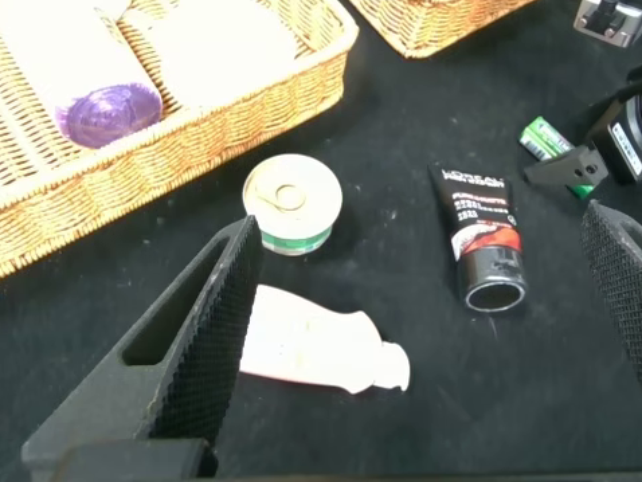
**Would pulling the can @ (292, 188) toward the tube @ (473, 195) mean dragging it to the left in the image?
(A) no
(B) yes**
A

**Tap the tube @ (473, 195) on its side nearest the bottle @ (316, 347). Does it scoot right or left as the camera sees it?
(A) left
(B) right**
B

